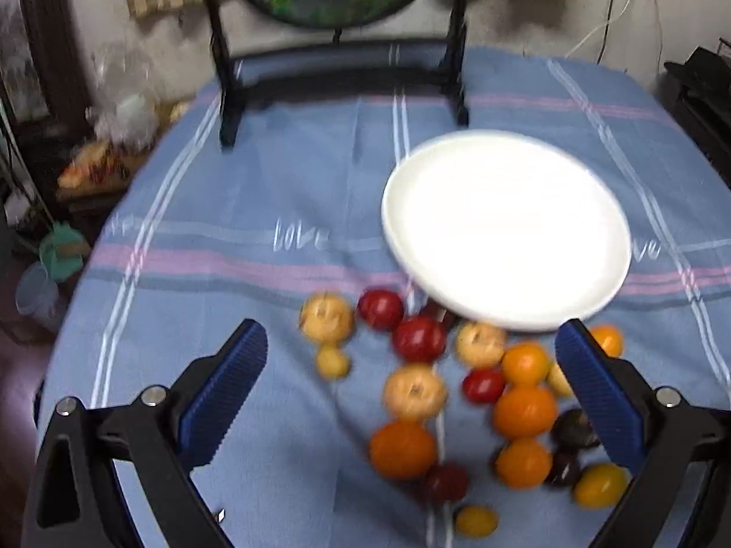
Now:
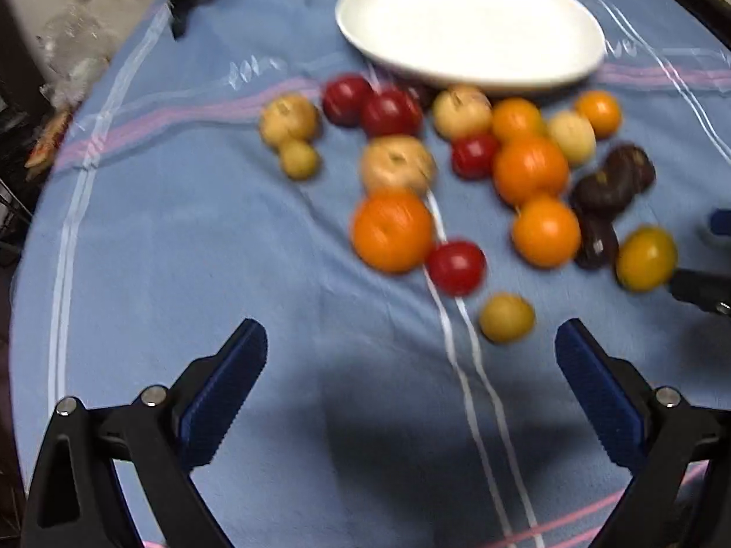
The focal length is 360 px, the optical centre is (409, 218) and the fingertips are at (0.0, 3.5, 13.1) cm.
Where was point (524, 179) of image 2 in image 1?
[517, 424]
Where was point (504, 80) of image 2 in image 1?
[523, 323]
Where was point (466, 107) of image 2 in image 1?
[485, 343]
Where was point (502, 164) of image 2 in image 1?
[502, 405]
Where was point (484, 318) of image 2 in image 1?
[460, 520]
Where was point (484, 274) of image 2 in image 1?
[467, 489]
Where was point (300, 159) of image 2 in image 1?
[333, 366]
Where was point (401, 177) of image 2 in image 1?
[416, 408]
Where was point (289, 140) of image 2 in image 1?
[324, 343]
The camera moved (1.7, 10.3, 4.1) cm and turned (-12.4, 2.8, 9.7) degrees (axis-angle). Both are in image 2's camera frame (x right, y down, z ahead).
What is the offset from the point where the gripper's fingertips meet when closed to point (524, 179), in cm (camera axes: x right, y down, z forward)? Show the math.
Same point in image 1: (517, 424)
Lens distortion: too large to triangulate
Depth by eye ≈ 19.7 cm
Right of the camera ≈ 6.6 cm
Down from the camera ≈ -2.2 cm
From the fingertips = (right, down, depth) - fingertips = (6.6, -2.2, 19.7) - (0.0, 3.5, 13.1) = (6.6, -5.7, 6.6) cm
Would the fingertips close on that exact spot? no
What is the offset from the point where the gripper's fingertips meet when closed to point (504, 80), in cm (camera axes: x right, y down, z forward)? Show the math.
Same point in image 1: (523, 323)
Lens distortion: too large to triangulate
Depth by eye ≈ 22.8 cm
Right of the camera ≈ 6.6 cm
Down from the camera ≈ -9.4 cm
From the fingertips = (right, down, depth) - fingertips = (6.6, -9.4, 22.8) - (0.0, 3.5, 13.1) = (6.6, -12.9, 9.7) cm
Would the fingertips close on that exact spot? no
